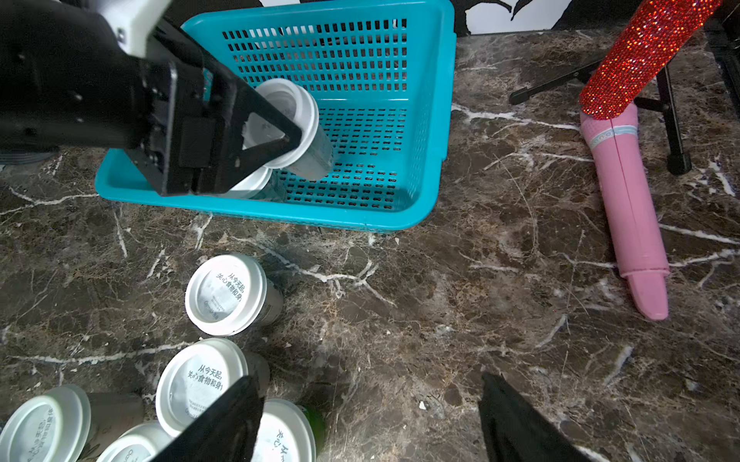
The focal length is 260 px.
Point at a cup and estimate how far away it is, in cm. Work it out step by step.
Position in the image: (232, 297)
Edges: (219, 255), (242, 330)
Apparent size = sqrt((242 - 219)**2 + (330 - 255)**2) = 78 px
True size ~ 6.9 cm
Depth = focal length * true size / apparent size = 260 * 6.9 / 78 = 23.0 cm
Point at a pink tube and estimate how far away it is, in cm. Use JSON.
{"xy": [610, 135], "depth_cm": 26.9}
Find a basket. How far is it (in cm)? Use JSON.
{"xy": [368, 53], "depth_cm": 33.4}
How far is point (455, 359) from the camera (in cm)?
25.4
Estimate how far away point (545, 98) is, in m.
0.339
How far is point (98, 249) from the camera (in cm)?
37.6
